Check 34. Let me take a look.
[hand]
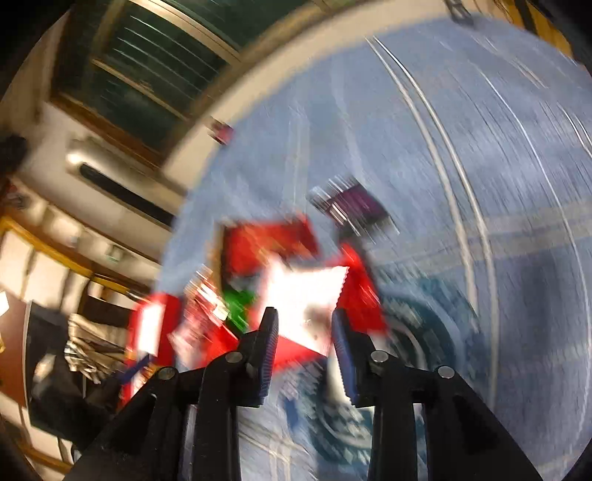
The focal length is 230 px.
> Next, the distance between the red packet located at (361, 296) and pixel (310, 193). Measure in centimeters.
12.4 cm
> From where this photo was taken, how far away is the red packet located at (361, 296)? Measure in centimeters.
14.4 cm
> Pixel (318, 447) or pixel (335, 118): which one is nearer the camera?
Pixel (318, 447)
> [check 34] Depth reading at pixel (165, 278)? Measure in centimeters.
44.7 cm
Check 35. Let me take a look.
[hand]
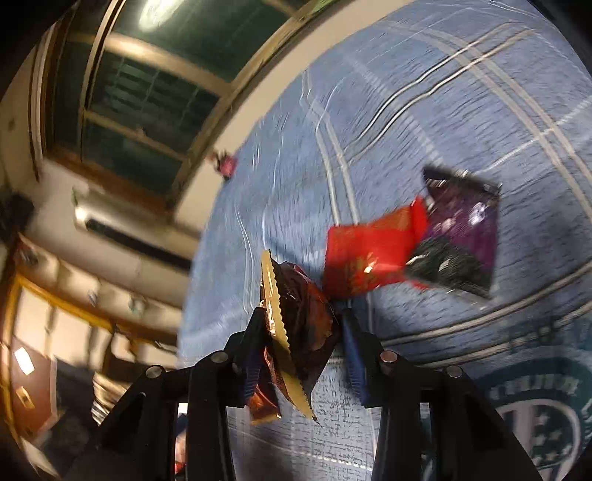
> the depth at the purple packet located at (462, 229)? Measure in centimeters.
8.1 cm
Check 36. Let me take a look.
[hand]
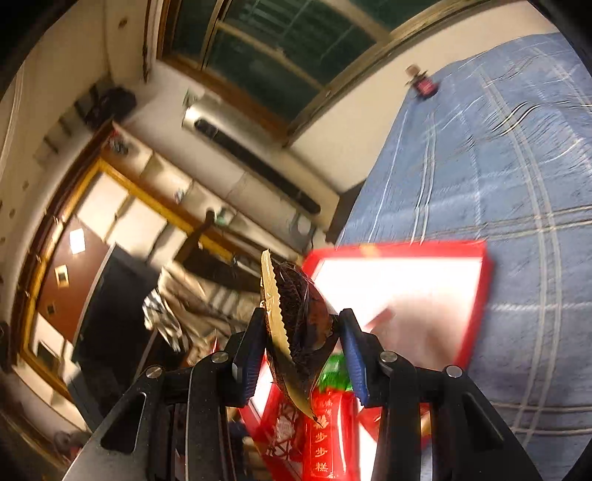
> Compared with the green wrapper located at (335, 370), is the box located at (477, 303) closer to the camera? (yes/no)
Yes
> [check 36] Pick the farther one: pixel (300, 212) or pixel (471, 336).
Pixel (300, 212)
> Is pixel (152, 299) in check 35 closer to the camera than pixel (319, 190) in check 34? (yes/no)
No
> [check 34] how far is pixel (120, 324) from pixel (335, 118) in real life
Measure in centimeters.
103.0 cm
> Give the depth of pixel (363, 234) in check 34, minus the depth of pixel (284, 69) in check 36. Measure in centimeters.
-114.5 cm
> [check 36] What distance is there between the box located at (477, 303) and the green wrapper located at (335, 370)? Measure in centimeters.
13.3 cm
